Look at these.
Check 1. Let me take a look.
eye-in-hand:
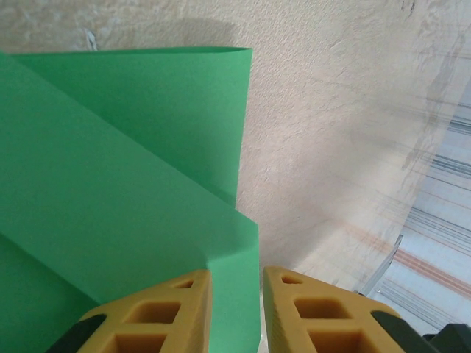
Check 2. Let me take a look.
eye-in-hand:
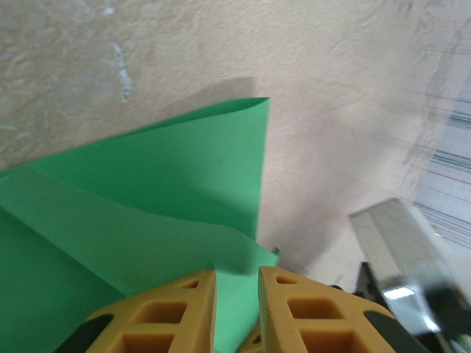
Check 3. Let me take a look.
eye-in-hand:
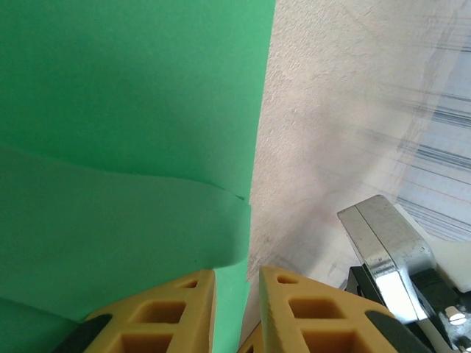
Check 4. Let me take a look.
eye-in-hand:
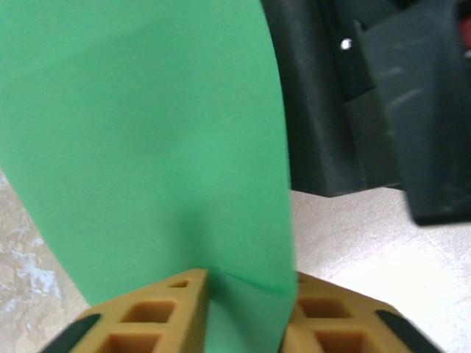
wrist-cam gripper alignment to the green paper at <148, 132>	2.9 centimeters to the left, then 4.3 centimeters up
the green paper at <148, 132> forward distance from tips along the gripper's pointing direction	2.2 centimeters
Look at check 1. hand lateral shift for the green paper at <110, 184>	2.9 centimeters to the left
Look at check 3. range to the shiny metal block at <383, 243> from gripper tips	6.4 centimeters
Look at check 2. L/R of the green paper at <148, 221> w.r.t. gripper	left
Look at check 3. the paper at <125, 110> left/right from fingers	2.1 centimeters to the left
